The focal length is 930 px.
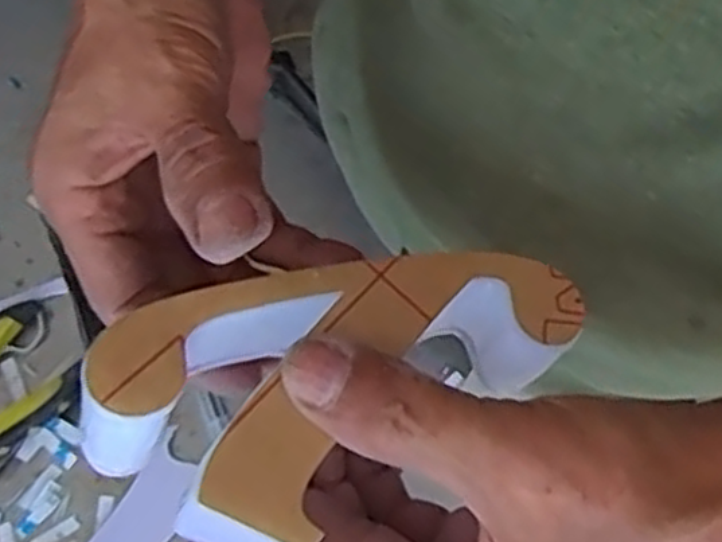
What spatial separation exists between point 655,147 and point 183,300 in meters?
0.136

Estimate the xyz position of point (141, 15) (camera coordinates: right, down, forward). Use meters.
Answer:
(-0.062, -0.073, 0.265)

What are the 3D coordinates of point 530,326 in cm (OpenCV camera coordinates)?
(5.0, 1.6, 27.0)

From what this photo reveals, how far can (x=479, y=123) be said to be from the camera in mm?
286

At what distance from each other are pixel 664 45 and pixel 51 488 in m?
0.377

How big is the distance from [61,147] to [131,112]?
24 mm

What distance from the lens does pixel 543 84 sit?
0.885 ft

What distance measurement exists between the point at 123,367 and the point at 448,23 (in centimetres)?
13.8

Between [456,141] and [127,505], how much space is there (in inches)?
11.11

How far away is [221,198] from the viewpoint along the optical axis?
0.239 m

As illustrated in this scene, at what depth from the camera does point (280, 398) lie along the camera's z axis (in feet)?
0.779

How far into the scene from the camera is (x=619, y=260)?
289mm

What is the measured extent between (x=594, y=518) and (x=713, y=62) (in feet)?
0.417

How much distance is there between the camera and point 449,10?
278 mm

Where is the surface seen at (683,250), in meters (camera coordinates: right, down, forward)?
(0.097, -0.006, 0.272)

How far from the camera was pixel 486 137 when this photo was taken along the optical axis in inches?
11.31

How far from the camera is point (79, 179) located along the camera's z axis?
27.7 cm

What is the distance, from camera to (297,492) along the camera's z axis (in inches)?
9.07
